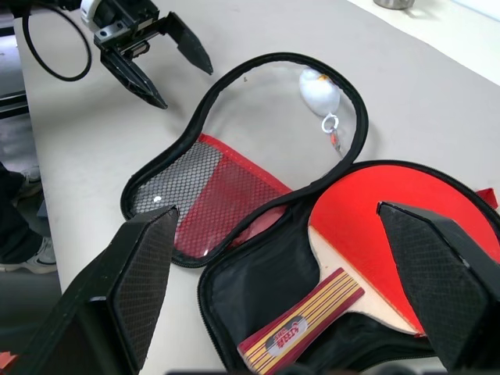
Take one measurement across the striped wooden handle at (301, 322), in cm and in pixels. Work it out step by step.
Real size ≈ 2.4 cm
Edge pixels: (291, 309), (314, 338)
Apparent size = √((314 - 291)² + (338 - 309)²) = 37 px
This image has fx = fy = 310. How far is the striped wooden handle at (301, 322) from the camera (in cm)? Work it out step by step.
Distance = focal length × real size / apparent size = 310 × 2.4 / 37 = 20.1 cm
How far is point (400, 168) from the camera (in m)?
0.294
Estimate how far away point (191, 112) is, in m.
0.379
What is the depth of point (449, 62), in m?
0.424
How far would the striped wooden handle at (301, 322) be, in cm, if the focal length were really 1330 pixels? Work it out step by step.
Distance = focal length × real size / apparent size = 1330 × 2.4 / 37 = 86.3 cm
